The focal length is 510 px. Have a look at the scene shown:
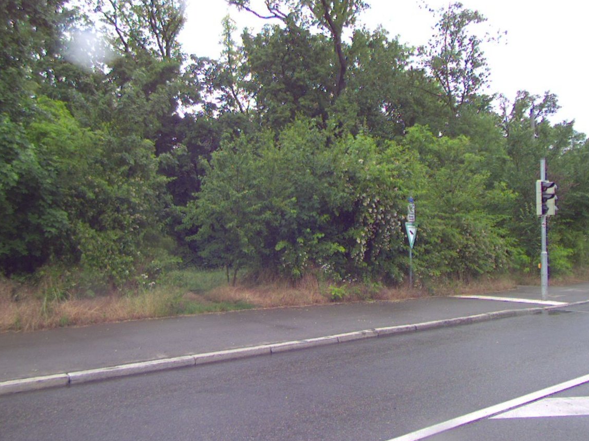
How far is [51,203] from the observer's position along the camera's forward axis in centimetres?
1092

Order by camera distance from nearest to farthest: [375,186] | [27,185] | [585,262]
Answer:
[27,185] → [375,186] → [585,262]

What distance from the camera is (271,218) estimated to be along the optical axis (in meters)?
13.4

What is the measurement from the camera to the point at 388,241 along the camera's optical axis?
1525 centimetres

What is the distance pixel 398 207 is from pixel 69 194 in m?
9.49

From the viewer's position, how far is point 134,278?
1204 centimetres

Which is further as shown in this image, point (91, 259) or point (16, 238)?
point (91, 259)

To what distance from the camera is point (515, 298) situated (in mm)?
13498

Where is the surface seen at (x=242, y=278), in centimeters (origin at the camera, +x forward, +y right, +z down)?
(1515, -156, 165)

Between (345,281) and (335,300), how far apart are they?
2.66ft

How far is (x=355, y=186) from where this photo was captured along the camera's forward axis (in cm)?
1375

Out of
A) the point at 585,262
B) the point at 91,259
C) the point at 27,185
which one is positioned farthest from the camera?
the point at 585,262

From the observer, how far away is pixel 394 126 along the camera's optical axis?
111 feet

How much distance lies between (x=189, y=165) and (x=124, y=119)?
1684 cm

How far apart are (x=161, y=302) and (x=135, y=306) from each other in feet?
2.20

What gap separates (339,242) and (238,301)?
3843 mm

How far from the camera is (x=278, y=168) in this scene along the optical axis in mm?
14461

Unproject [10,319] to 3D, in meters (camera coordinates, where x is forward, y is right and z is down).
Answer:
(8.89, -5.22, 1.75)

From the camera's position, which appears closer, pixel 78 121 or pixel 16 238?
pixel 16 238

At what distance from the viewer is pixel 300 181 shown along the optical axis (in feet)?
44.3

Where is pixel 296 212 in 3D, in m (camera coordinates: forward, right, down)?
(13.88, 0.04, -0.20)

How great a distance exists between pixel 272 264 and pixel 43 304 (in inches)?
271

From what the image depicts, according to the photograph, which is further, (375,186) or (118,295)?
(375,186)
